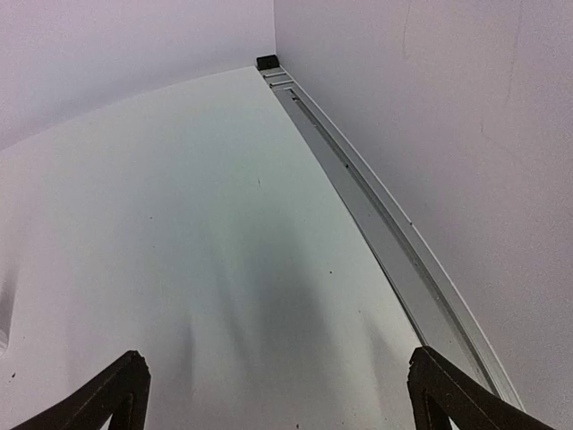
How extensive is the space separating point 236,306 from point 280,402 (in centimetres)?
6.1

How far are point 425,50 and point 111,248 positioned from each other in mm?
251

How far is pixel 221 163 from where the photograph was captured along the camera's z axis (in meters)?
0.258

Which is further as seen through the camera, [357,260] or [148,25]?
[148,25]

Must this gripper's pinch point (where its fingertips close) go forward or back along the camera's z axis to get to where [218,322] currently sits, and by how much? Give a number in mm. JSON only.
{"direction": "forward", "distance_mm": 74}

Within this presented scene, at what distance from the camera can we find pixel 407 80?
181 millimetres

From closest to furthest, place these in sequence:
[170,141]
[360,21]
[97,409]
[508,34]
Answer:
[97,409], [508,34], [360,21], [170,141]

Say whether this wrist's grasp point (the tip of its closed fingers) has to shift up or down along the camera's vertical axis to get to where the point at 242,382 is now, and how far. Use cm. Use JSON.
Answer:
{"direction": "down", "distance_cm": 3.5}

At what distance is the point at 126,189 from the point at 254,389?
0.635ft

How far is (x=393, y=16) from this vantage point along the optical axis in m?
0.168

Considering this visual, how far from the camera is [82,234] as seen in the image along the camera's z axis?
21.4cm

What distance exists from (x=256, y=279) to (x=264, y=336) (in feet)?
0.122

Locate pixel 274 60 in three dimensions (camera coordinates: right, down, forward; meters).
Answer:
(-0.009, -0.224, 0.407)

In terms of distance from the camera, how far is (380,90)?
0.214 meters

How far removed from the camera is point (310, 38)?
28.8cm

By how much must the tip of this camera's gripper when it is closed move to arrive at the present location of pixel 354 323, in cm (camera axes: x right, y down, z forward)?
(4.2, 0.9, 7.0)

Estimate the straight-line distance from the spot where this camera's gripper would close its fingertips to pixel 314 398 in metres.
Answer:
0.063

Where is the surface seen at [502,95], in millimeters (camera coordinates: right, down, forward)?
(108, -59, 115)

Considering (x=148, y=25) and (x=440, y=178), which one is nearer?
(x=440, y=178)

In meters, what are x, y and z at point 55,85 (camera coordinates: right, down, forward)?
(-0.310, -0.180, 0.321)

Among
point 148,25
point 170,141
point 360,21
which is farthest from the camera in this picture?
point 148,25

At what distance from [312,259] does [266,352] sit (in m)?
0.066

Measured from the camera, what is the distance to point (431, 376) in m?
0.077

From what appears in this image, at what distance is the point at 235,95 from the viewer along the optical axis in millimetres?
339

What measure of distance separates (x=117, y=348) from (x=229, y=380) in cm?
7.2

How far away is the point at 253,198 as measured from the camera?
0.753 feet

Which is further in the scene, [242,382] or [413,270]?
[413,270]
